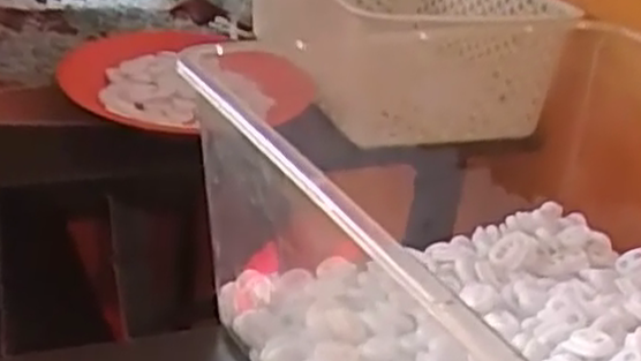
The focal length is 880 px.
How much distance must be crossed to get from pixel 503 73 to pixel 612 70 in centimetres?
13.3

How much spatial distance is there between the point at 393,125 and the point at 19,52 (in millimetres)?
334

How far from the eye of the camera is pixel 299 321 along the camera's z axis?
1.446ft

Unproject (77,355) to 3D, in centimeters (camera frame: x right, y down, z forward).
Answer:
(-11.8, 8.5, 43.3)

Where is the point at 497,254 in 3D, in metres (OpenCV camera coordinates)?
(0.104, 0.043, 0.513)

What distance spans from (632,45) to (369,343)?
274 mm

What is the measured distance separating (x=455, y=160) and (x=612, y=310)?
0.28 meters

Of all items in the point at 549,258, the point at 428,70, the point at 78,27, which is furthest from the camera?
the point at 78,27

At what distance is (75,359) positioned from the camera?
1.422 feet

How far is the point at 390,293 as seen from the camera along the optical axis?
0.47 m

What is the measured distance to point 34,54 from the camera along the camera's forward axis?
30.23 inches

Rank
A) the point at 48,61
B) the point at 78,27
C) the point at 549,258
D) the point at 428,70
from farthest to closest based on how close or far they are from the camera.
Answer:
the point at 78,27 → the point at 48,61 → the point at 428,70 → the point at 549,258

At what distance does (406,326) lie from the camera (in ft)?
1.46

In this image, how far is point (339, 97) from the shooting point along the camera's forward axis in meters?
0.72

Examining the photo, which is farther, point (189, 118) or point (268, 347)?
point (189, 118)

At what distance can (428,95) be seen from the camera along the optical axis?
69.4 centimetres

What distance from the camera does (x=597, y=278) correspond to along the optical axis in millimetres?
495

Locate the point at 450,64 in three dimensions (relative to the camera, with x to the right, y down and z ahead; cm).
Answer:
(10.1, -9.1, 67.6)

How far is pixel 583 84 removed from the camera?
1.913 feet

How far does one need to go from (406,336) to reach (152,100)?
13.49 inches

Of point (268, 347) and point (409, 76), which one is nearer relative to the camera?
point (268, 347)

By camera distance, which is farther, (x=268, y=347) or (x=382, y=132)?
(x=382, y=132)
